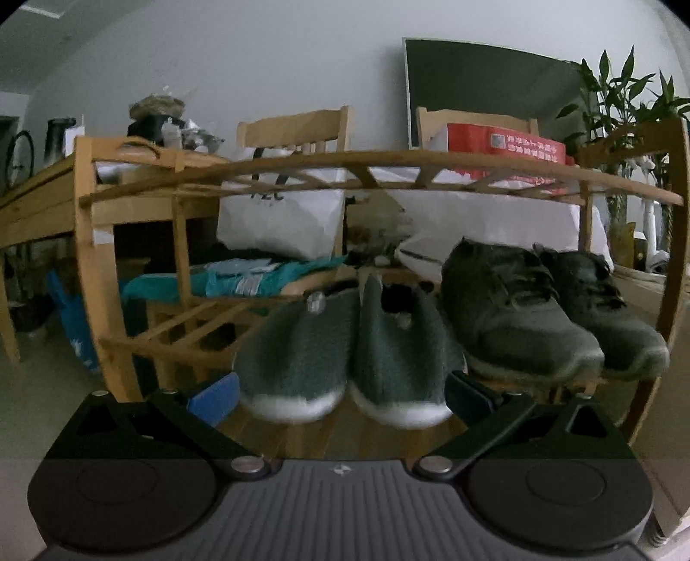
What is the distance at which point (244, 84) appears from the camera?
1325 millimetres

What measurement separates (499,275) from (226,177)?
276 mm

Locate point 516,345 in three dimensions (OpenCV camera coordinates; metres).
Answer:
(0.136, 0.040, 0.220)

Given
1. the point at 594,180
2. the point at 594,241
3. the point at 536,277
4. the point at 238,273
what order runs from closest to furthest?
the point at 594,180, the point at 536,277, the point at 594,241, the point at 238,273

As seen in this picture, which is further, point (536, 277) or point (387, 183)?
point (387, 183)

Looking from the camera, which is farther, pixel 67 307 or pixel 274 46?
pixel 274 46

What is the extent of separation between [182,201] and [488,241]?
51.5 centimetres

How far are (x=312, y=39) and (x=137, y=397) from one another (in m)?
1.674

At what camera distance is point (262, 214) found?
0.781 m

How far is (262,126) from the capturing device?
973mm

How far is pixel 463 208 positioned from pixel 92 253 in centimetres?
53.2

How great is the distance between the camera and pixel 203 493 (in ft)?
0.148

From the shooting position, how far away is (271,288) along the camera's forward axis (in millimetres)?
534

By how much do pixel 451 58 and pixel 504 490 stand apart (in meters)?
1.535

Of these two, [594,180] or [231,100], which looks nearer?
[594,180]

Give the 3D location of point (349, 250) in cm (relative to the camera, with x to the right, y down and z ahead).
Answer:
(3.7, -17.4, 126.4)

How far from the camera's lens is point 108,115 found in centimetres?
151.2

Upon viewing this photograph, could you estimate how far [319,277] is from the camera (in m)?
0.675

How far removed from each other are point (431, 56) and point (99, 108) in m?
2.203

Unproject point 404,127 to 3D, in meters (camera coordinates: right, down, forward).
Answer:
(0.275, -0.723, 1.235)

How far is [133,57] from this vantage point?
1409 millimetres

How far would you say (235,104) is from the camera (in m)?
1.355

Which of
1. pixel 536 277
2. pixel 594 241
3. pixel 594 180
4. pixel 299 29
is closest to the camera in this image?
pixel 594 180
